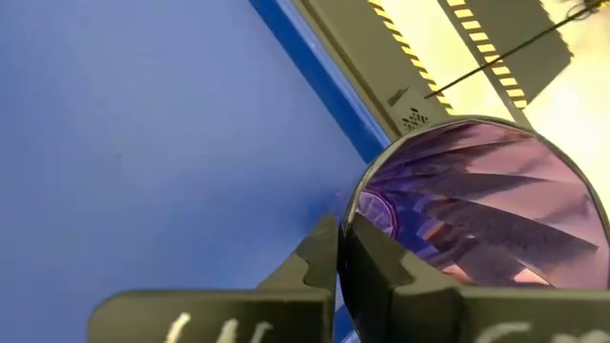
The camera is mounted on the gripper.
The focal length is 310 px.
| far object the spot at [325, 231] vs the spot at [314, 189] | spot at [314, 189] |
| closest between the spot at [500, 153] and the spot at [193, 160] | spot at [500, 153] |
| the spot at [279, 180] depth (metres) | 0.257 |
